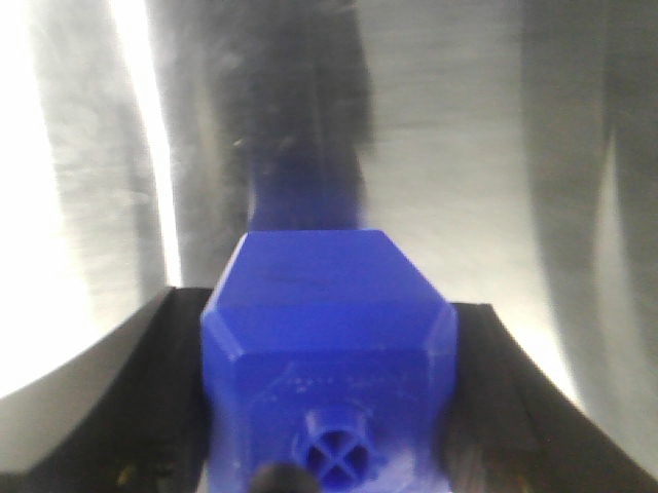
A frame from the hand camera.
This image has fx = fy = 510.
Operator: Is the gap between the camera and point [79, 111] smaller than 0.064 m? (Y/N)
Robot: N.
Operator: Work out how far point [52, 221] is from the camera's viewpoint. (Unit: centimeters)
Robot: 15.3 cm from the camera.
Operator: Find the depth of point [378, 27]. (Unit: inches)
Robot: The depth is 5.8 in.
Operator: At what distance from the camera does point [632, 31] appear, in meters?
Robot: The camera is 0.155 m from point [632, 31].
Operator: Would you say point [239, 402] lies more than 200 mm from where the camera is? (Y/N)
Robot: N.
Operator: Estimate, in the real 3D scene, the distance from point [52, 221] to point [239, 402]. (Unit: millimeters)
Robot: It comes to 104 mm.
